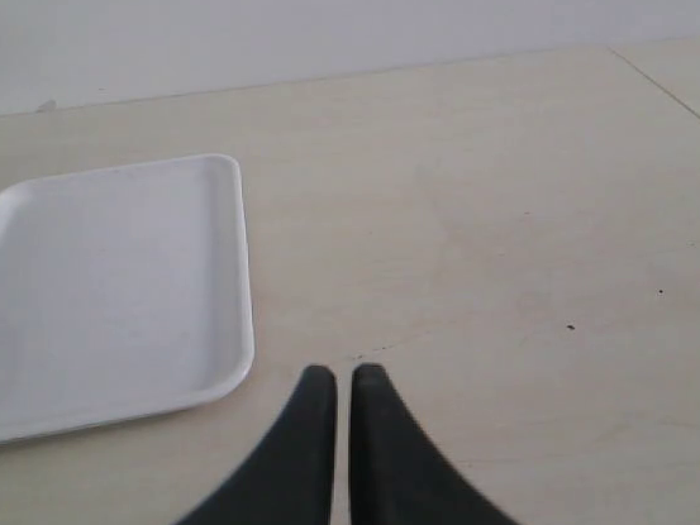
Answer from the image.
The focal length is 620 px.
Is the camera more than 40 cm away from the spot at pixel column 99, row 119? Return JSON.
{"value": true}
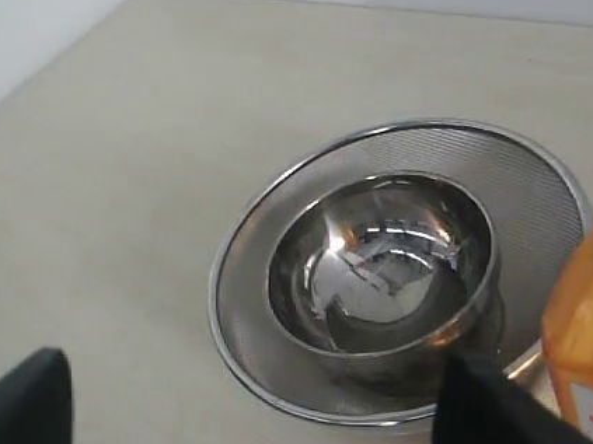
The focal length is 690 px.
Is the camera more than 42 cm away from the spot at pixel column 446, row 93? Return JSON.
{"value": true}
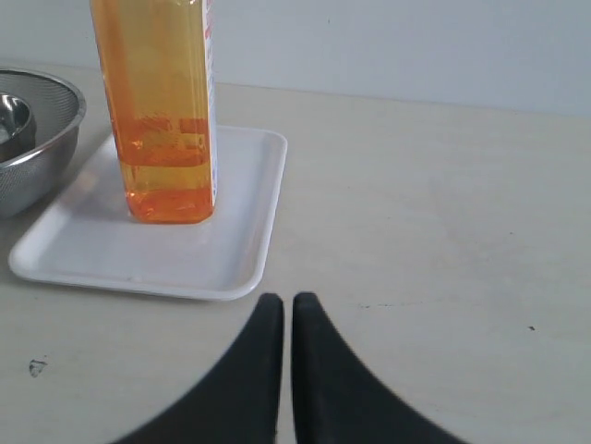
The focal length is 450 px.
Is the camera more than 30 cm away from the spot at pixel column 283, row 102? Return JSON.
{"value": true}
